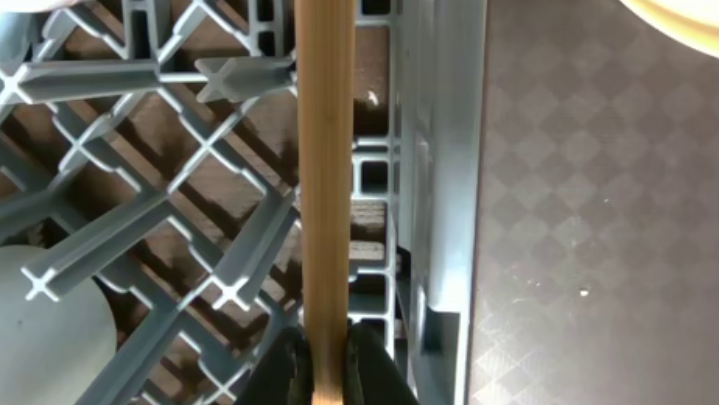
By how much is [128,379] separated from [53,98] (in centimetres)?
10.3

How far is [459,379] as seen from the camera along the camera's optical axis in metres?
0.127

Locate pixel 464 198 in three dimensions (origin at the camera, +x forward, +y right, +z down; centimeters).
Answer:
(11.4, 2.3, -0.1)

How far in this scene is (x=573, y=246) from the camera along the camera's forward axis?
0.715 ft

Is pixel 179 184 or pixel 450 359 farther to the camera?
pixel 179 184

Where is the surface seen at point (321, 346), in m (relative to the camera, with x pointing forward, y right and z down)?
(0.088, -0.007, 0.024)

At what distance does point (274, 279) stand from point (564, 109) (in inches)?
5.40

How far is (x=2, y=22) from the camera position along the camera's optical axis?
0.438ft

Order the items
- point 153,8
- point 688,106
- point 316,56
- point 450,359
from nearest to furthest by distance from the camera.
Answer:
point 316,56 → point 450,359 → point 153,8 → point 688,106

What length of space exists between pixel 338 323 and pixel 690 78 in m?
0.182

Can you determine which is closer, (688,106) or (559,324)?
(688,106)

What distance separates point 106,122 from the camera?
0.630 feet

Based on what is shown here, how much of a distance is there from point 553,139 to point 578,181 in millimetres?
20

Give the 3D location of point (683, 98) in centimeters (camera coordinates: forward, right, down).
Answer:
(20.0, 12.2, -4.0)

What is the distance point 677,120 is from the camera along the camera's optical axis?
0.665ft

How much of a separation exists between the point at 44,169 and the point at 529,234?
21.1cm

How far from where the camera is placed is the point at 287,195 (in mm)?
200

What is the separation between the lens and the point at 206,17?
18.7cm

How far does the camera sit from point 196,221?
21.4 cm

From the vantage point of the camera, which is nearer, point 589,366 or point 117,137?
point 117,137

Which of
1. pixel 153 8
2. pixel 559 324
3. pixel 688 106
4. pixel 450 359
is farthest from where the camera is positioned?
pixel 559 324

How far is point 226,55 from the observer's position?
7.63 inches

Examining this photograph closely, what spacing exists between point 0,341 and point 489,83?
19.7 cm
